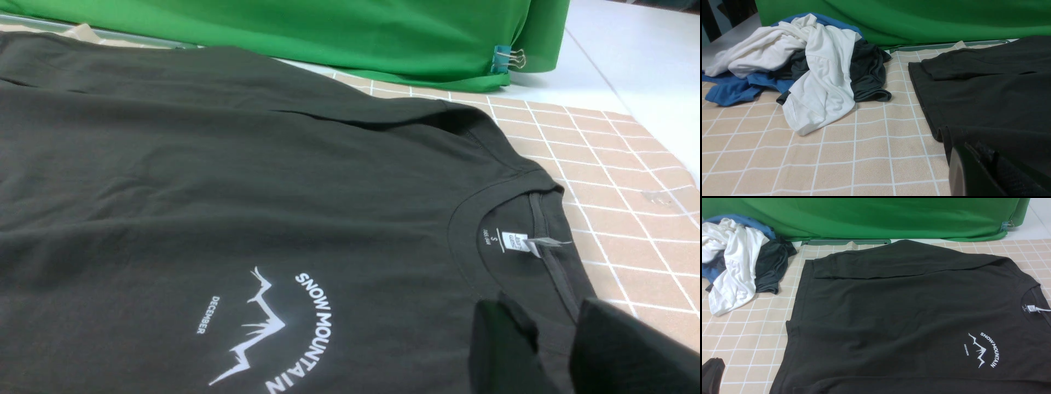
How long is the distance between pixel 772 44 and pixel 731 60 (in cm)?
9.1

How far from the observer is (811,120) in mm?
379

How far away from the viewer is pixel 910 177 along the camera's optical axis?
289 mm

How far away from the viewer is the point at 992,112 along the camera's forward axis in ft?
1.210

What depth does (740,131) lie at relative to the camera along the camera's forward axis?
1.256 ft

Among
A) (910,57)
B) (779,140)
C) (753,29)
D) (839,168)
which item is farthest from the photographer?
(753,29)

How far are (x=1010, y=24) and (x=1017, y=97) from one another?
302 mm

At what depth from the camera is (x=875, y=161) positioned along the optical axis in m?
0.313

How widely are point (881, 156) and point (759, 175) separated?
15.4 cm

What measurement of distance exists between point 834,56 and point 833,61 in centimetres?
1.1

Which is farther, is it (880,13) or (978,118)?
(880,13)

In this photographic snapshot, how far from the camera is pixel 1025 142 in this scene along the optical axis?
280 millimetres

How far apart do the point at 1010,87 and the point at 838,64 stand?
29.9 cm

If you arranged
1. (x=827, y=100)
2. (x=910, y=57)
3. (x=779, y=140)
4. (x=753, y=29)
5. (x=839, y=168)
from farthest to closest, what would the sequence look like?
1. (x=753, y=29)
2. (x=910, y=57)
3. (x=827, y=100)
4. (x=779, y=140)
5. (x=839, y=168)

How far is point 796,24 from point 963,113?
15.14 inches

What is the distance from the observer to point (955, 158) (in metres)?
0.109

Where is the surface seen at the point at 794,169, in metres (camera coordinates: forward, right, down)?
(0.313, -0.104, 0.087)

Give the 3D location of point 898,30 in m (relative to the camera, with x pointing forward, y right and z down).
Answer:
(0.605, 0.052, -0.172)

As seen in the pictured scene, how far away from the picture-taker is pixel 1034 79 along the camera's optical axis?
1.356ft

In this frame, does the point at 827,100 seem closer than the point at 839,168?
No

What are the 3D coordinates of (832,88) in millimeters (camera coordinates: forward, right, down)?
(427, -78, -21)

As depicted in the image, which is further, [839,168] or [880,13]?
[880,13]

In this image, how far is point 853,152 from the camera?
330mm
